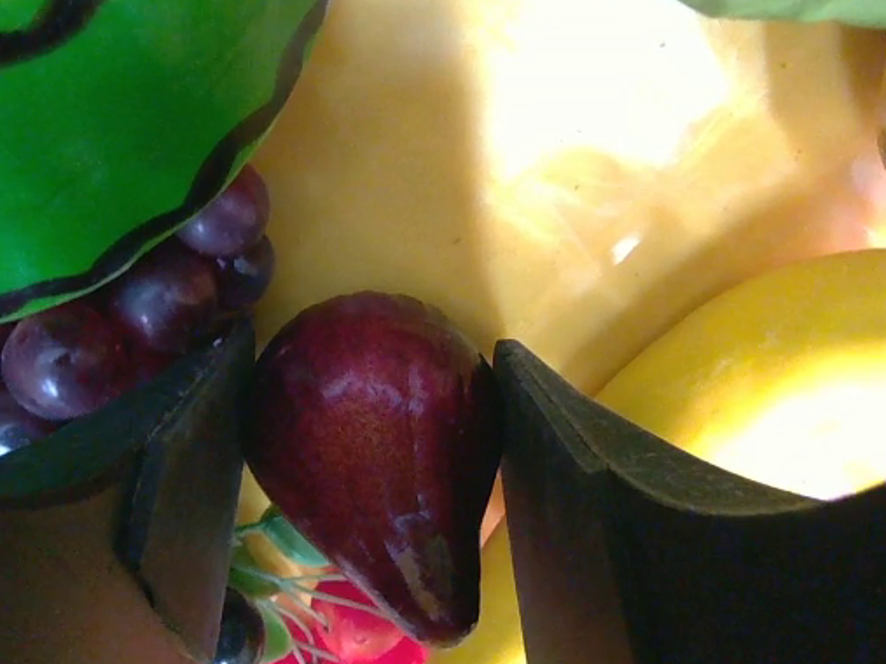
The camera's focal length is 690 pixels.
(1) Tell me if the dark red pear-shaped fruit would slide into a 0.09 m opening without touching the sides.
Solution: yes
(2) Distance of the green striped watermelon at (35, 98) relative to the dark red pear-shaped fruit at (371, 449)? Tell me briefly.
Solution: approx 0.073 m
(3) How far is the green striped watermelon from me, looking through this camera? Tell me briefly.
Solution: I'd say 0.075 m.
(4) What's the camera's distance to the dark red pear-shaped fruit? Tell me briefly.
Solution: About 0.115 m from the camera.
